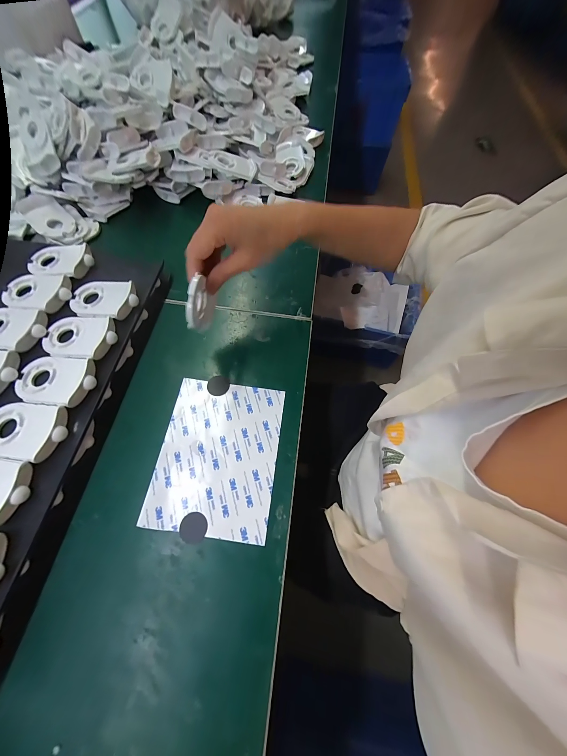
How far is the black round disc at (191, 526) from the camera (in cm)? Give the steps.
Opposite edges: (193, 511), (193, 544)
Actual size ≈ 3.5 cm
Size in pixels = 544 − 511 = 33 px
Focal length ≈ 260 px
Depth = focal length × actual size / size in pixels = 260 × 3.5 / 33 = 27.6 cm
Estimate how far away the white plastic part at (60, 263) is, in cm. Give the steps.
Opposite edges: (27, 266), (94, 261)
Actual size ≈ 9.6 cm
Size in pixels = √((94 − 27)² + (266 − 261)²) = 67 px
Depth = focal length × actual size / size in pixels = 260 × 9.6 / 67 = 37.3 cm
